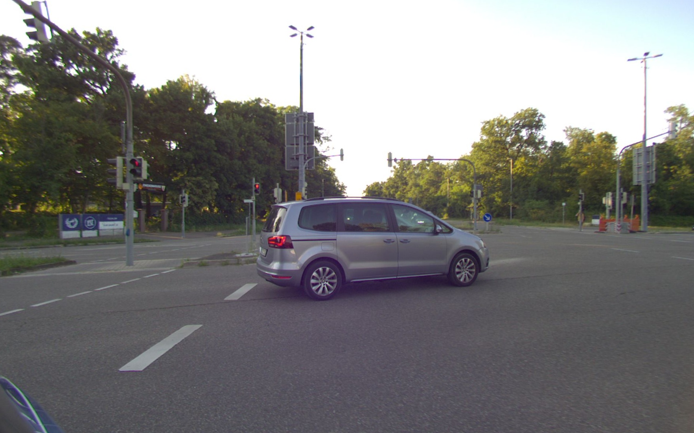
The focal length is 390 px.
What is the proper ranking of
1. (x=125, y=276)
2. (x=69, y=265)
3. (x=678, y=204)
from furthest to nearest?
(x=678, y=204) → (x=69, y=265) → (x=125, y=276)

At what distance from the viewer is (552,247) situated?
1575cm

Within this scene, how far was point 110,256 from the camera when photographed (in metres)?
14.4

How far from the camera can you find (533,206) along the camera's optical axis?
5823cm

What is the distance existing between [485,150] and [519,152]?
22.0 feet

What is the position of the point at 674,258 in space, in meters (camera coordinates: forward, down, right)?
(11.87, 1.23, 9.80)

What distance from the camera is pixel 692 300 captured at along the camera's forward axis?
20.0 feet

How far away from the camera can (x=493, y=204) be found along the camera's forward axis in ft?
226

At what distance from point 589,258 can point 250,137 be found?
1606 inches

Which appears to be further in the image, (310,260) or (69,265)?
(69,265)

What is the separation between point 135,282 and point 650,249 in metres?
17.7

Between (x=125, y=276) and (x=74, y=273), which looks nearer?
(x=125, y=276)

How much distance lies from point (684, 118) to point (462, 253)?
84.3m

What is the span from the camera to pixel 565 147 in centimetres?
6685

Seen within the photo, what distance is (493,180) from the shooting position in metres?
69.2

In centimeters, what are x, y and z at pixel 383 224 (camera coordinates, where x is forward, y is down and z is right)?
(872, 17, 81)

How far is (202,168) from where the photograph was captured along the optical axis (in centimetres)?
3659

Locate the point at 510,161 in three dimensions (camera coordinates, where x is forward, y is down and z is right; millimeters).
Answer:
(68261, -9325, 28282)

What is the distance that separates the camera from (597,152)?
2140 inches

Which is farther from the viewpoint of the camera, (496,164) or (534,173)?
(496,164)

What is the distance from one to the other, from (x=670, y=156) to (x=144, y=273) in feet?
233

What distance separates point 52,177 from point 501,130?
64.2m

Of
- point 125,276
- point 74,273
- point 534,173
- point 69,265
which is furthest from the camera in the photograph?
point 534,173
